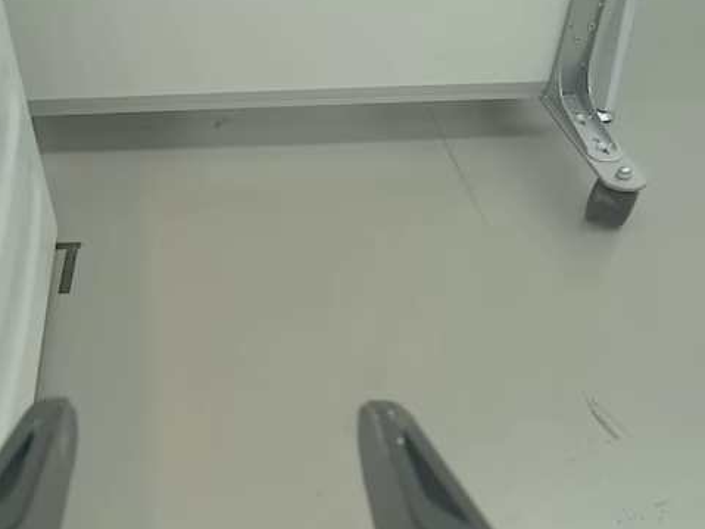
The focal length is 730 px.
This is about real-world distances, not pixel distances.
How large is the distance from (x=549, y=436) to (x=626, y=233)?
0.978 feet

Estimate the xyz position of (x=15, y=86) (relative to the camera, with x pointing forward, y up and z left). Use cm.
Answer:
(55.8, 14.7, 26.9)

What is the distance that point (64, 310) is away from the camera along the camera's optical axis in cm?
63.5

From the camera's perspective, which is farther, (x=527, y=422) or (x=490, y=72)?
(x=490, y=72)

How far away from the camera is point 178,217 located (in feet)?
2.50

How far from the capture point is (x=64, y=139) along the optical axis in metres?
0.86

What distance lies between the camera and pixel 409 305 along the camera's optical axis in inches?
27.08

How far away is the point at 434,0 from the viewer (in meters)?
0.81

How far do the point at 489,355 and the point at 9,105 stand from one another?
447mm

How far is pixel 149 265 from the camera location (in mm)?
695

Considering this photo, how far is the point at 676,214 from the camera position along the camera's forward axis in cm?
84.1

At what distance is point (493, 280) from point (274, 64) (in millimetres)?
330

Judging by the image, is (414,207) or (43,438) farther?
(414,207)

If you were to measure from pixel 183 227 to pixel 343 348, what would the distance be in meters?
0.23

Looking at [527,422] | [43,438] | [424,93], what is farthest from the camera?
[424,93]

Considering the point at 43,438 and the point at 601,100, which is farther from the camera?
the point at 601,100

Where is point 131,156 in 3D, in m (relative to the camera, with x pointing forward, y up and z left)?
(0.845, 0.130, 0.260)

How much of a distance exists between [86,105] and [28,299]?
0.33m

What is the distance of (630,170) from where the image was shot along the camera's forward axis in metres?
0.79

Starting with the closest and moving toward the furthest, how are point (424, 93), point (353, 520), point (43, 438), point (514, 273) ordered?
point (43, 438)
point (353, 520)
point (514, 273)
point (424, 93)

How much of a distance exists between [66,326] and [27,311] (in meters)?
0.09

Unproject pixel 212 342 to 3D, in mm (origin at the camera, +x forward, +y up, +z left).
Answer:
(623, -68, 121)

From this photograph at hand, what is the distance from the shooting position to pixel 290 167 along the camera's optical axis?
2.793 ft
